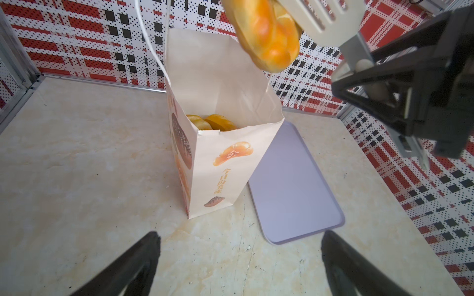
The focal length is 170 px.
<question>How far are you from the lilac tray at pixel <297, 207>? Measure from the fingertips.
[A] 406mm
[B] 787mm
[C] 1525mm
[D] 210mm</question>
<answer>A</answer>
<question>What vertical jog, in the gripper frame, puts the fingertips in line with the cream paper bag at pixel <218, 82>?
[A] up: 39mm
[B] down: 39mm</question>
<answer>A</answer>
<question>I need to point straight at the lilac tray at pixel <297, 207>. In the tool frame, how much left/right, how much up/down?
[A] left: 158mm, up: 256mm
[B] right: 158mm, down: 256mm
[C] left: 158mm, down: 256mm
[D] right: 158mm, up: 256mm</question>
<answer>B</answer>
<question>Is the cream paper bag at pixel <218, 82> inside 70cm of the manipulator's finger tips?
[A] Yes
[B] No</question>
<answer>A</answer>
